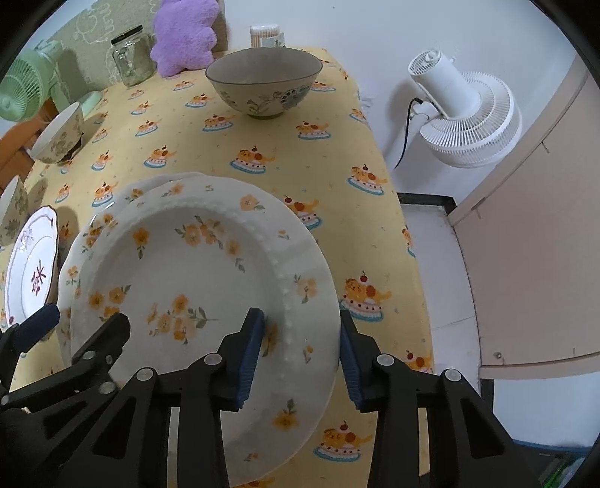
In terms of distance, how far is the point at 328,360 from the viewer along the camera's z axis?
9.7 cm

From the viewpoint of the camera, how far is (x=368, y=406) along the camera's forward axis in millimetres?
65

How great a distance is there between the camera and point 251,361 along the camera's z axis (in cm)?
8.6

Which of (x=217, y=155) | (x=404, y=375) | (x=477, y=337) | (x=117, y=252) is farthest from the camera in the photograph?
(x=477, y=337)

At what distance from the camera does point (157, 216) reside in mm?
139

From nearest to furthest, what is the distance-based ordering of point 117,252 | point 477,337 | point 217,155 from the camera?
1. point 117,252
2. point 217,155
3. point 477,337

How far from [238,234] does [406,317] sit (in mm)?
140

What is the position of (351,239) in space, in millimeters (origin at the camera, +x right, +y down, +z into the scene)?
(44, -15, 187)

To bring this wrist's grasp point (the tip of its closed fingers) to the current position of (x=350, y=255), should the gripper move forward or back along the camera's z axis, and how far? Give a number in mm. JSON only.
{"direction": "forward", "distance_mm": 52}

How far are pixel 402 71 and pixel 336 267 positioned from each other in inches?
23.54

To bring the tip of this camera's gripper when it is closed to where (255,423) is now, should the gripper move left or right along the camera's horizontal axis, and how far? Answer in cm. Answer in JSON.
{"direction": "left", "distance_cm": 2.5}

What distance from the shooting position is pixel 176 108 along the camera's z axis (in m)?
0.25

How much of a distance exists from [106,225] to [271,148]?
0.583 ft

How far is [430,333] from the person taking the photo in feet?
0.53

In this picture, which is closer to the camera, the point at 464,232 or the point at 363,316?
the point at 363,316

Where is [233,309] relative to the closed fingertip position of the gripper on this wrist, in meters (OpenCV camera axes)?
(-0.043, -0.003, 0.013)

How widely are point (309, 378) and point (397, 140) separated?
0.58 meters

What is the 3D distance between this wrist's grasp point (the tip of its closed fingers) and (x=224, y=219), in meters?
0.07

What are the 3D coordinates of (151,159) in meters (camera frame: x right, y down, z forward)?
(-0.170, -0.113, 0.211)

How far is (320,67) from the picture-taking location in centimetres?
18.1

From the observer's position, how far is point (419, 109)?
38.2 centimetres

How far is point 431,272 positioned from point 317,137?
974 millimetres

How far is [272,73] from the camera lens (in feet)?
0.72

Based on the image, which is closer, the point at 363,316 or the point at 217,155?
the point at 363,316

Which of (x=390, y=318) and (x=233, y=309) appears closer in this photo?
(x=233, y=309)

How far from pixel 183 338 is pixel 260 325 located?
72 mm

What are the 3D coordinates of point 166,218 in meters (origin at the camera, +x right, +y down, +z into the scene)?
(-0.092, -0.027, 0.141)
